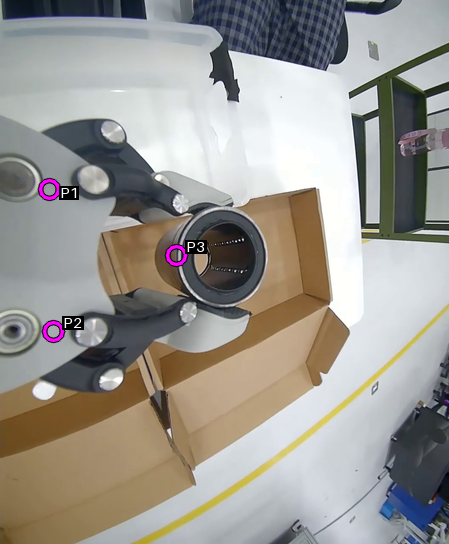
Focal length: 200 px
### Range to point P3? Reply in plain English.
About 97 millimeters from the camera.

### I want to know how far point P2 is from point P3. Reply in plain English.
Just about 56 millimeters.

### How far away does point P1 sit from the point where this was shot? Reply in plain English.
Around 48 millimeters.

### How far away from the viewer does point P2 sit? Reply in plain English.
About 49 millimeters.

